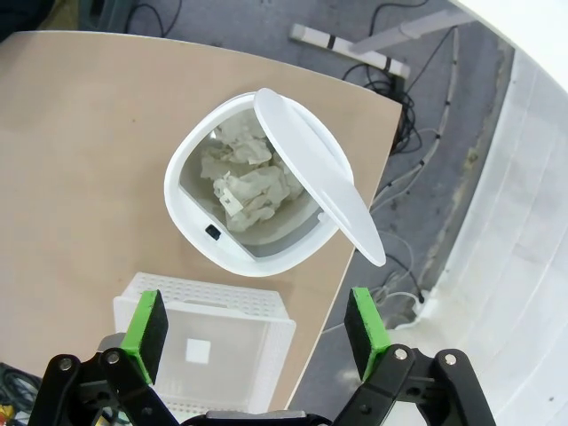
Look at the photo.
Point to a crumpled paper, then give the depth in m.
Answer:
x=248, y=182, 0.325 meters
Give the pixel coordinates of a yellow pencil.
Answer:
I can't find the yellow pencil in this picture.
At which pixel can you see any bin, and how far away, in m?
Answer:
x=236, y=209, 0.332 meters
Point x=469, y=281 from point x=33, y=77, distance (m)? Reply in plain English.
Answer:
Roughly 1.610 meters.
